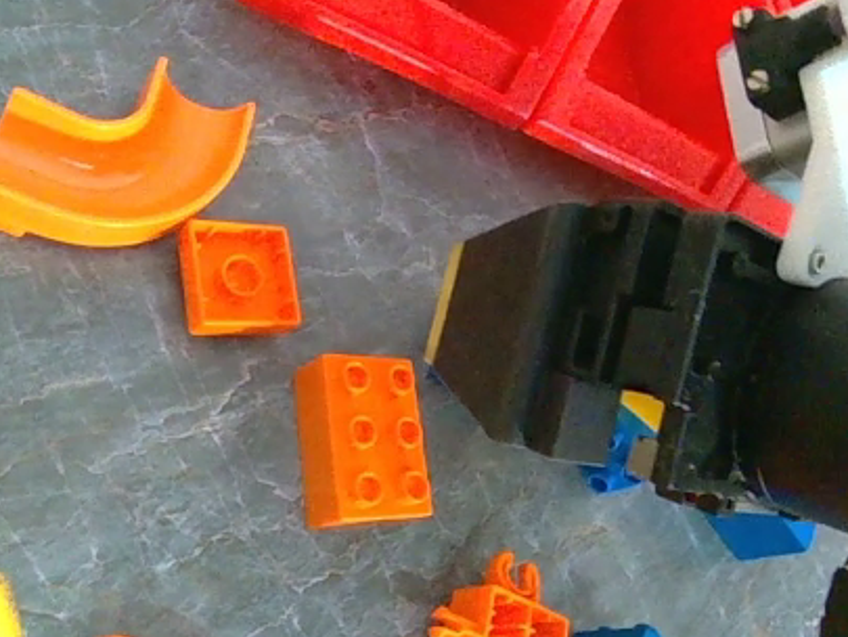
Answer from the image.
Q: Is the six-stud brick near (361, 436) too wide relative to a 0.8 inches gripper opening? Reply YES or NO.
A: YES
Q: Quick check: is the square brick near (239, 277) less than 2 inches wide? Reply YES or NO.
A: YES
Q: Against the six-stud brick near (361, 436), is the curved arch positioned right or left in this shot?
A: left
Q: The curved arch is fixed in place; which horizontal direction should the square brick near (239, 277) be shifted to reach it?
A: left
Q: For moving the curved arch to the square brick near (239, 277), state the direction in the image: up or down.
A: down
